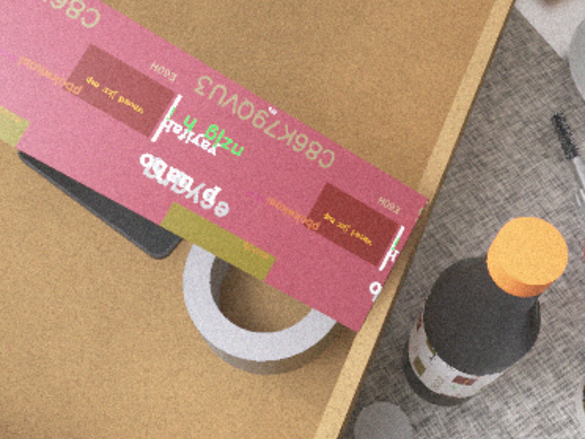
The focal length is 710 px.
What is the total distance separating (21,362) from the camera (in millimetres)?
513

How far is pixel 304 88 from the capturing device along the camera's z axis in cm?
59.1

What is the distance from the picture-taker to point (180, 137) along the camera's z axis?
32.0cm

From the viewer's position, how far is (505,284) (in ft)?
0.97

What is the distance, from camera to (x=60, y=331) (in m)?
0.52
